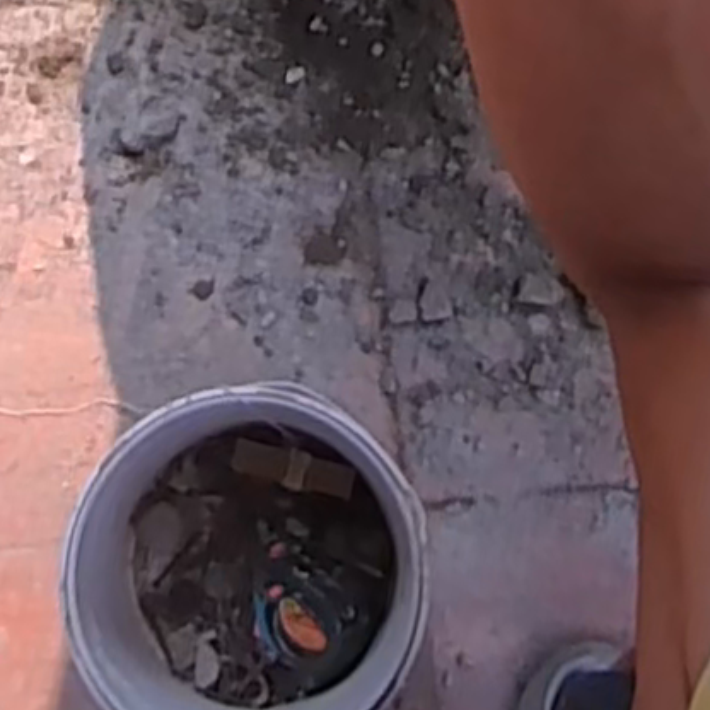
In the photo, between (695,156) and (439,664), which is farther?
(439,664)

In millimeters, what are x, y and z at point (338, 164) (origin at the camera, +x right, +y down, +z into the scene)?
(-12, -139, 830)

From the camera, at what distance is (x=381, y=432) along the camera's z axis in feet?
2.622

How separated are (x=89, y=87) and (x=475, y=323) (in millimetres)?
332

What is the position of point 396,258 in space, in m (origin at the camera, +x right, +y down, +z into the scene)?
(0.029, -0.069, 0.819)

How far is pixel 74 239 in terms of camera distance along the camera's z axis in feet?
2.665

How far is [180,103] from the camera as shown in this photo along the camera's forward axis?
0.832 m

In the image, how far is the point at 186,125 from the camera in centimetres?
82.9

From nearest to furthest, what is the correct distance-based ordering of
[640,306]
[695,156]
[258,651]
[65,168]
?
[695,156], [640,306], [258,651], [65,168]

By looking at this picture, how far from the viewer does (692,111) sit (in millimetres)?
274

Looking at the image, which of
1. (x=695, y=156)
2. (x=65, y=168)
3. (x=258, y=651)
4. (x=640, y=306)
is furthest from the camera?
(x=65, y=168)

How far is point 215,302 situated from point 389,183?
0.153 meters

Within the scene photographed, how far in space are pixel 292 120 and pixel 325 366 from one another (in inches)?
7.26

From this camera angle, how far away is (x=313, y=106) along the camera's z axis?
0.837m

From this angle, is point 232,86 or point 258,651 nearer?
point 258,651

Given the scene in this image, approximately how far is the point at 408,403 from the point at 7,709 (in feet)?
1.075

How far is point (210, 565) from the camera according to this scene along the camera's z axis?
0.768m

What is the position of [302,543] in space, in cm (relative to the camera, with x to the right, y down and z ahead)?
(-3.3, 11.7, 73.8)

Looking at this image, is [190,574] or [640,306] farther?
[190,574]

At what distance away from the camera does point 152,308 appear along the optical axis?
80.4 cm

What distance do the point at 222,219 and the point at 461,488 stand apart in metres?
0.251

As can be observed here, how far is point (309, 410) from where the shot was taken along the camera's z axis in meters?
0.607

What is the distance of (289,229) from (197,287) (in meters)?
0.078
